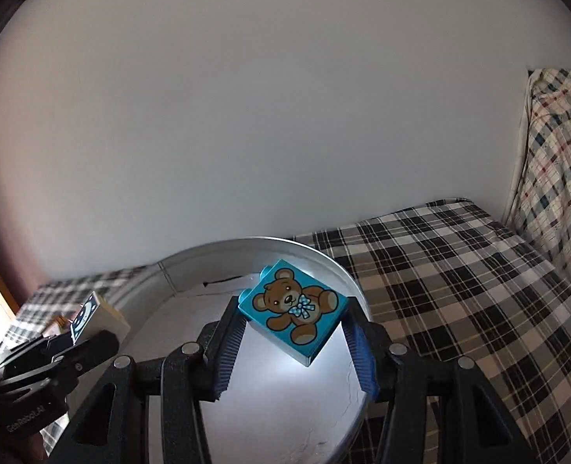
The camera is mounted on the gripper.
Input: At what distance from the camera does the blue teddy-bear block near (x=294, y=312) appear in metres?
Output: 0.100 m.
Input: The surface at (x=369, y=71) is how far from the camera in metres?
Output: 0.266 m.
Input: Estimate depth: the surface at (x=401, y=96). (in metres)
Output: 0.283 m.
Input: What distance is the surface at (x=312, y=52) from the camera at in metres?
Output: 0.254 m.
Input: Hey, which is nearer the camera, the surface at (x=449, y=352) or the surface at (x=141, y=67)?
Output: The surface at (x=449, y=352).
